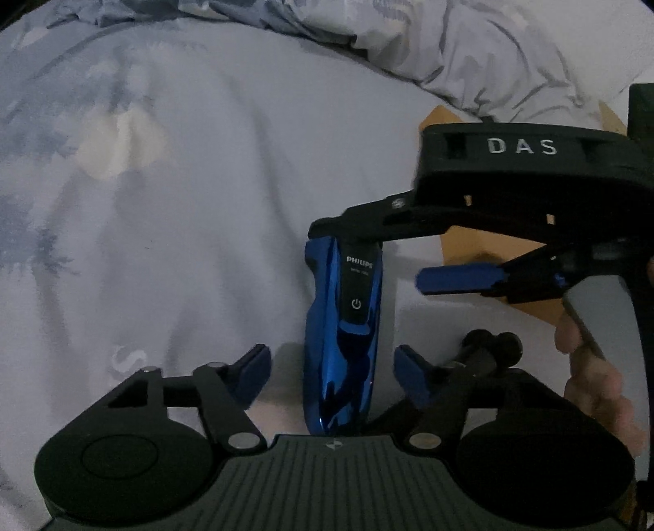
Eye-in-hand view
> The glossy blue-and-black electric shaver at (342,327) is how far from the camera? Roughly is fine.
15 centimeters
> Pick the nearer of the point at (464,298) and the point at (173,166).
The point at (173,166)
> How far from the camera would you say the point at (213,219) is? Roughly is fine.
18 centimeters
> Now find how far the glossy blue-and-black electric shaver at (342,327) is from the pale blue printed bedsheet at (184,204). Roughly is fine.
13 centimeters
> Which of the pale blue printed bedsheet at (184,204) and the point at (419,55) is at the front, depth-wise?
The pale blue printed bedsheet at (184,204)
> How far back from the lens is the point at (370,293)? Roughly is fine.
16 centimeters
> Checking: how far is the point at (350,85) from my camera right now? Roughly is fine.
34 centimeters
> Where along the depth axis is the point at (209,44), counting from the camera? Roughly is fine.
26 centimeters
